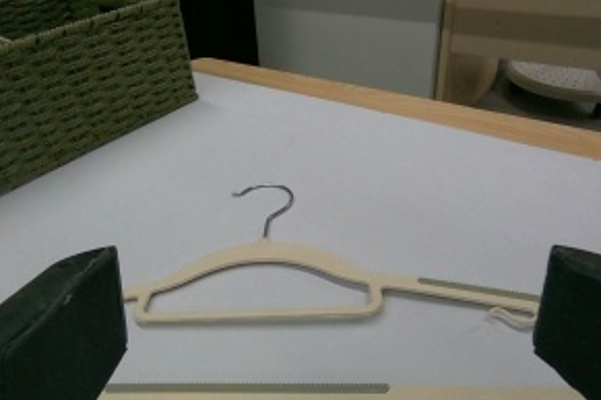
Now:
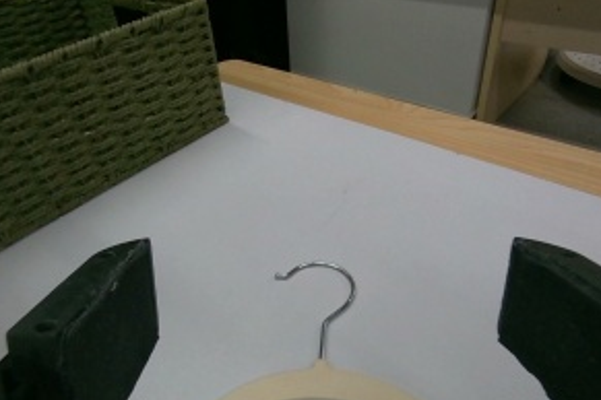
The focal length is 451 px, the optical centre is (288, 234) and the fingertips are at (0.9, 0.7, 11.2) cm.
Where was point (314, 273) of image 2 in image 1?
[262, 190]
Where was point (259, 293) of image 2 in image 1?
[219, 205]
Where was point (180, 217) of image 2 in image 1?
[156, 163]
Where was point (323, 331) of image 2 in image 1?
[267, 222]
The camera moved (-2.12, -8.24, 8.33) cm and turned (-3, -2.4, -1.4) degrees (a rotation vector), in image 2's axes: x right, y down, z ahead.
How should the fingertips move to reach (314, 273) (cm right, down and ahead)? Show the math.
Match in image 1: (262, 190)
Lens distortion: small
Corrected for the turn = (262, 190) rotated by (3, 2.4, 1.4) degrees = (282, 166)
Disparity in y = 166 - 273 = -107 px
Pixels from centre = 166 - 234 = -68 px
Depth = (focal length * move down - pixels from centre * move ahead) / disparity = (451 * (-8.24) - (-68) * 8.33) / (-107) = (-3716.24 - (-566.44)) / (-107) = -3149.8 / (-107) = 29.4 cm
Right of the camera = (x - centre x) * depth / focal length = (314 - 288) * 29.4 / 451 = 1.7 cm
Down from the camera = (y - centre y) * depth / focal length = (273 - 234) * 29.4 / 451 = 2.5 cm
From the fingertips = (right, down, depth) - fingertips = (1.7, 2.5, 29.4) - (0.9, 0.7, 11.2) = (0.8, 1.8, 18.2) cm
Between the fingers? no
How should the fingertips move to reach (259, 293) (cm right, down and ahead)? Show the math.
Match in image 1: (219, 205)
Lens distortion: small
Corrected for the turn = (219, 205) rotated by (3, 2.4, 1.4) degrees = (239, 180)
Disparity in y = 180 - 293 = -113 px
Pixels from centre = 180 - 234 = -54 px
Depth = (focal length * move down - pixels from centre * move ahead) / disparity = (451 * (-8.24) - (-54) * 8.33) / (-113) = (-3716.24 - (-449.82)) / (-113) = -3266.42 / (-113) = 28.9 cm
Right of the camera = (x - centre x) * depth / focal length = (259 - 288) * 28.9 / 451 = -1.9 cm
Down from the camera = (y - centre y) * depth / focal length = (293 - 234) * 28.9 / 451 = 3.8 cm
From the fingertips = (right, down, depth) - fingertips = (-1.9, 3.8, 28.9) - (0.9, 0.7, 11.2) = (-2.8, 3.1, 17.7) cm
Between the fingers? no
